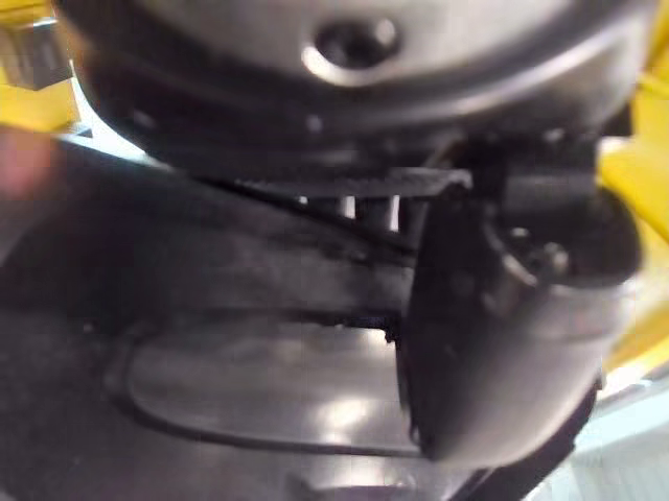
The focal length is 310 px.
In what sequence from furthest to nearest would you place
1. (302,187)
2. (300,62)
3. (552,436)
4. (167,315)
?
(552,436)
(167,315)
(302,187)
(300,62)

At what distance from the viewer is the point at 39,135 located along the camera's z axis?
0.069 m

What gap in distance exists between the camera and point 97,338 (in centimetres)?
8.7

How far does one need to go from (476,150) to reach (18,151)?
0.317ft

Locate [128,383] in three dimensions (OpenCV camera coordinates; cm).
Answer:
(-6.5, 3.4, 9.2)

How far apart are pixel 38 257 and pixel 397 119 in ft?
0.296

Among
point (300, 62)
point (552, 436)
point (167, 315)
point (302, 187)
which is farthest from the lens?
point (552, 436)

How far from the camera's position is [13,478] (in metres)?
0.086

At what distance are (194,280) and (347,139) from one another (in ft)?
0.204

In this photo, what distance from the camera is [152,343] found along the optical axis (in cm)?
9.1

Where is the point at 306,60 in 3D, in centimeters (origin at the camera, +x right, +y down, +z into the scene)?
(-0.6, -2.8, 4.2)

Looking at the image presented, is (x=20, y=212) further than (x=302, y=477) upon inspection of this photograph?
No

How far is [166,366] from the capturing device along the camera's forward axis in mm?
94

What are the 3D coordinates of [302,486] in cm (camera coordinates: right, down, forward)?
(-1.7, 8.1, 11.5)

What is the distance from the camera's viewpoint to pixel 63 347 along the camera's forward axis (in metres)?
0.084

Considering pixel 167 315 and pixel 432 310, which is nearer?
pixel 432 310

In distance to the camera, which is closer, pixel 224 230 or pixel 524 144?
pixel 524 144

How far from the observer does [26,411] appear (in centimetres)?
8.3

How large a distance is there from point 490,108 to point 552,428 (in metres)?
0.061

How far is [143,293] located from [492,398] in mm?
89

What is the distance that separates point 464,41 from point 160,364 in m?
0.107

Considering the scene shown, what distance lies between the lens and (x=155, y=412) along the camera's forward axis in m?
0.097

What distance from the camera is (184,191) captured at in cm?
8.2
